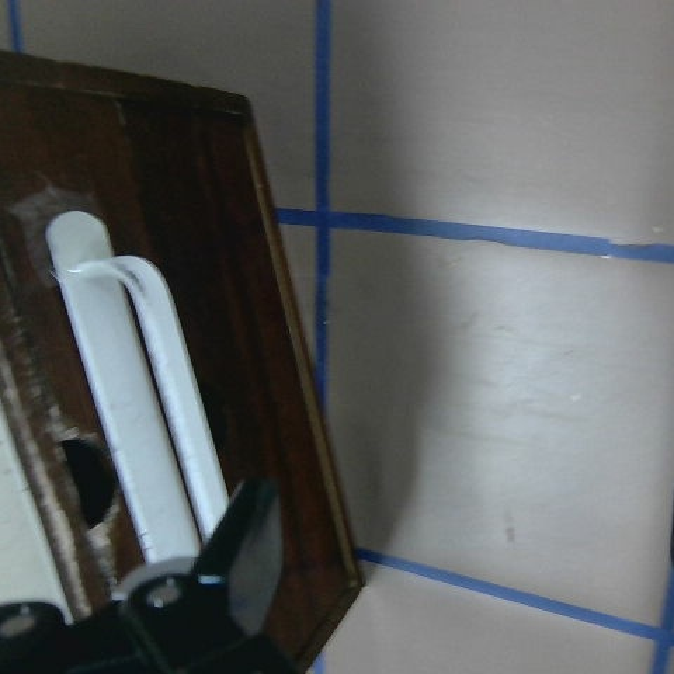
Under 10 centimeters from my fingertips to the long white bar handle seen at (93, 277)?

No

